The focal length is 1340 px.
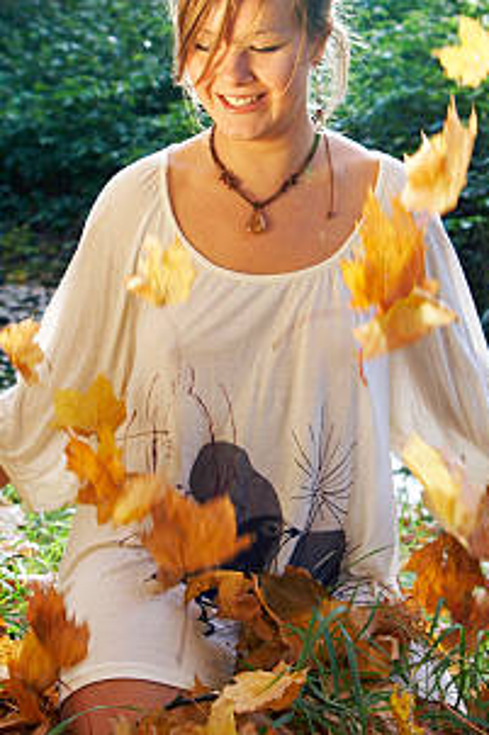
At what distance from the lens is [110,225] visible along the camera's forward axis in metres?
2.06

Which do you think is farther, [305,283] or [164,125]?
[164,125]

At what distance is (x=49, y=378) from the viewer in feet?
6.85

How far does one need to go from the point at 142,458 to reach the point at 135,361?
149mm

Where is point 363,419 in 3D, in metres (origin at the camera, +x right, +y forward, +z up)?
(0.18, 1.99, -0.08)

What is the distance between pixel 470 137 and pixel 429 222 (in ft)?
1.37

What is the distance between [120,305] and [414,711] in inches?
29.3

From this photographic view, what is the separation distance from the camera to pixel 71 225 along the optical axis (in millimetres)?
7701

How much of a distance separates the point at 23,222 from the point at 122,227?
19.7ft

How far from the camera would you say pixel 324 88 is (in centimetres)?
216

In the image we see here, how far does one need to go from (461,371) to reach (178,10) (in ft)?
2.22

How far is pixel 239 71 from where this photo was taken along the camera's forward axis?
1860 mm

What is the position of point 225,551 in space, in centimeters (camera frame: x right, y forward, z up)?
(-2, 173, -24)

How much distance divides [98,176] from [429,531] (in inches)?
197

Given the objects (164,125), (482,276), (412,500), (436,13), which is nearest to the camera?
(412,500)

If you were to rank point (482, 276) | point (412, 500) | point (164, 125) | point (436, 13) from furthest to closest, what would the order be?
point (436, 13)
point (164, 125)
point (482, 276)
point (412, 500)

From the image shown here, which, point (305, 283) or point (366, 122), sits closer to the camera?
point (305, 283)

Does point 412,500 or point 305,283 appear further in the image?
point 412,500

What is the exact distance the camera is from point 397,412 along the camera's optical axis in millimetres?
2125

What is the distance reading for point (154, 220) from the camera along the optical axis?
2.04m

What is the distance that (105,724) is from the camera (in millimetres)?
1810

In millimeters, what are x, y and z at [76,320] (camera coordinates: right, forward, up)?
(-260, 2071, 74)

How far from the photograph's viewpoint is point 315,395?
196cm
